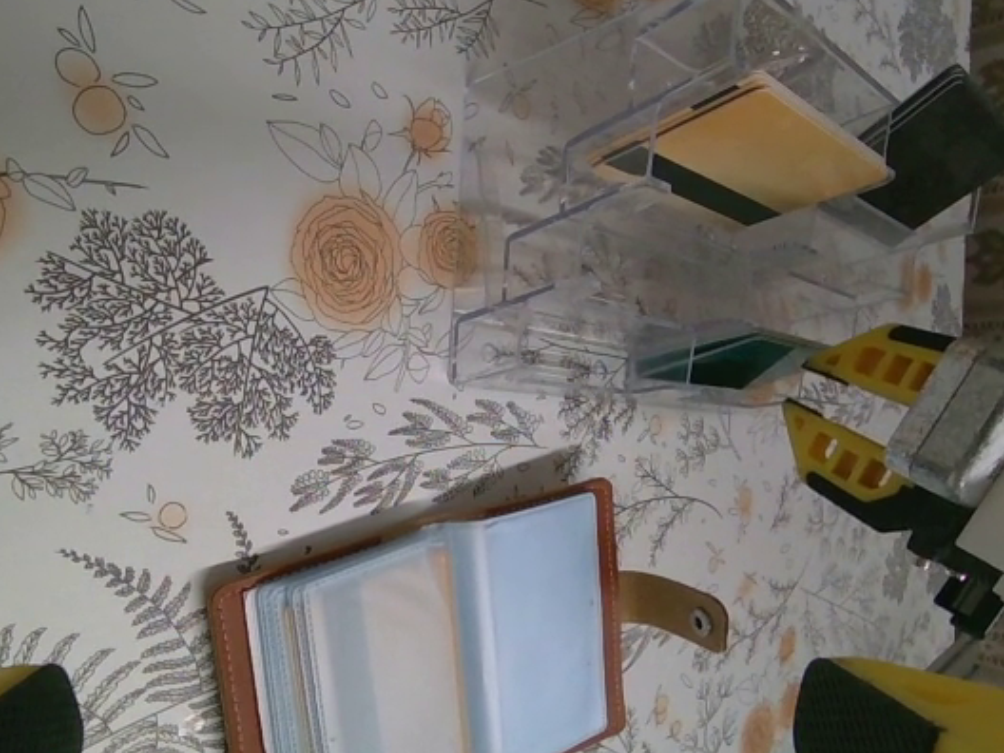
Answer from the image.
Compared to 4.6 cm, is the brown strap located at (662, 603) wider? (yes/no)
No
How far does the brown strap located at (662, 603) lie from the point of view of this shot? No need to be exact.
Close to 28 cm.
